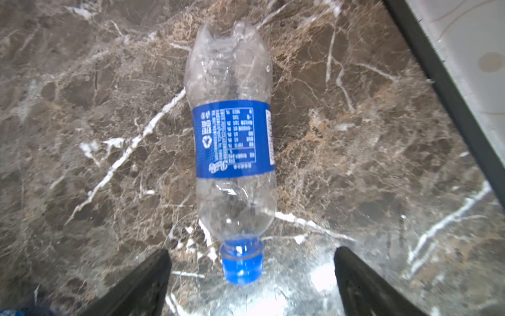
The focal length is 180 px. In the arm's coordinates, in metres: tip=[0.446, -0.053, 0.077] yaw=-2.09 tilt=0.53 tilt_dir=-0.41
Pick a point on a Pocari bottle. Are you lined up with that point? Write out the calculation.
Pocari bottle: at (228, 65)
Spot straight below the gripper: (255, 236)
Offset right in the picture ≈ -0.016 m
Offset up in the picture ≈ 0.104 m
Picture right, in the arm's axes = (cos(yaw), sin(yaw)) = (cos(-2.09), sin(-2.09)) = (-0.496, -0.868)
Picture up, in the arm's axes = (-sin(yaw), cos(yaw)) = (0.868, -0.496)
Move = offset right * picture right + offset up * picture up = -0.016 * (-0.496, -0.868) + 0.104 * (0.868, -0.496) = (0.098, -0.038) m
Goal = tip + move = (0.446, -0.053) + (0.098, -0.038) = (0.544, -0.091) m
Distance to move = sqrt(0.098^2 + (-0.038)^2) = 0.105 m
Lined up (within 0.02 m)? 0.105 >= 0.02, so no
